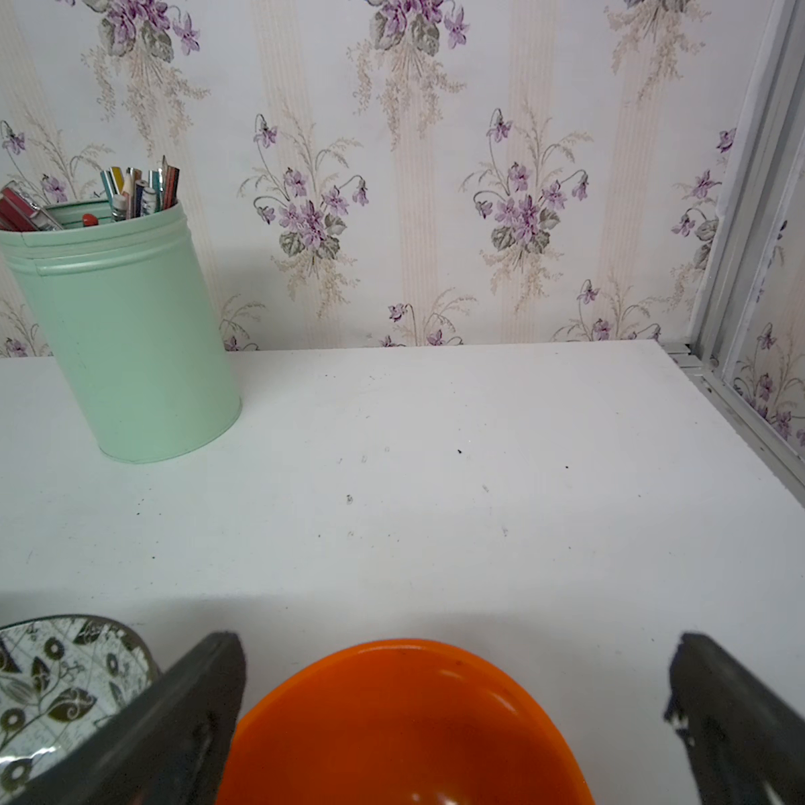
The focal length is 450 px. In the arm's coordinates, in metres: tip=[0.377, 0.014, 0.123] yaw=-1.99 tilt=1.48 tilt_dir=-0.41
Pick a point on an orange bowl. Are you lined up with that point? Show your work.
Orange bowl: at (400, 724)
Where the gripper would land if it went straight down: below the picture
Offset right in the picture ≈ -0.018 m
Offset up in the picture ≈ 0.024 m
Picture right, in the arm's axes = (cos(yaw), sin(yaw)) = (cos(-1.99), sin(-1.99)) = (-0.407, -0.913)
Picture up, in the arm's axes = (-sin(yaw), cos(yaw)) = (0.913, -0.407)
Move = offset right × picture right + offset up × picture up = -0.018 × (-0.407, -0.913) + 0.024 × (0.913, -0.407) = (0.029, 0.007) m
Goal = tip + move = (0.377, 0.014) + (0.029, 0.007) = (0.406, 0.021) m
Distance to move = √(0.029² + 0.007²) = 0.030 m
Lined up (within 0.02 m)? 0.030 ≥ 0.02, so no
